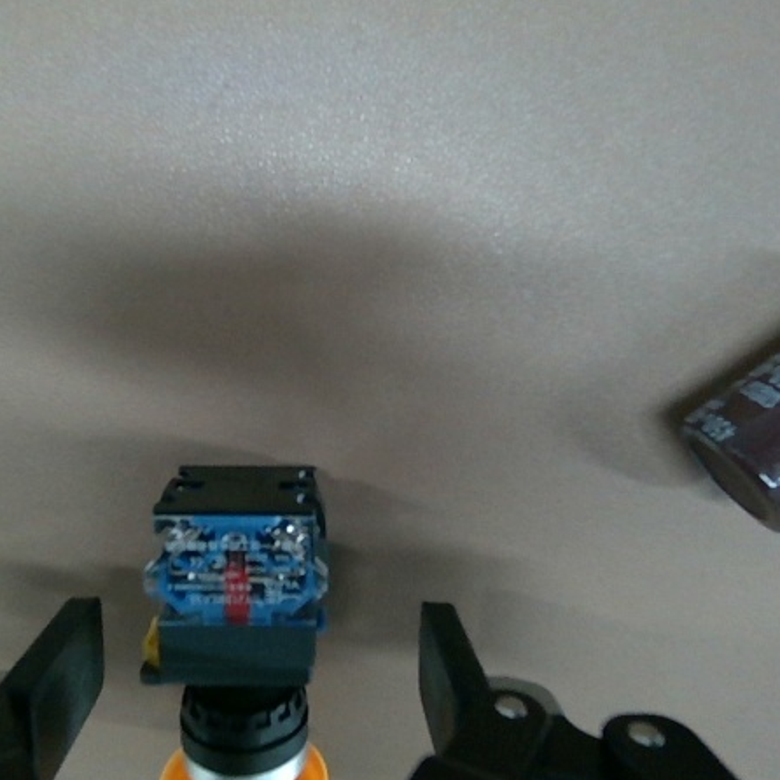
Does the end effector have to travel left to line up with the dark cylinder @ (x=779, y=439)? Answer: No.
